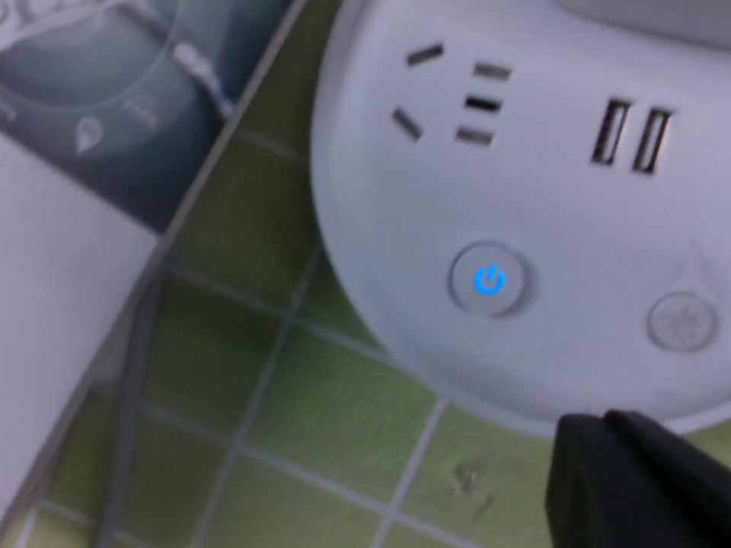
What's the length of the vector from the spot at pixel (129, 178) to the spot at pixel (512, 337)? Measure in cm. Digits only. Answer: 8.8
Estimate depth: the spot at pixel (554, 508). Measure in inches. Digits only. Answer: 3.5
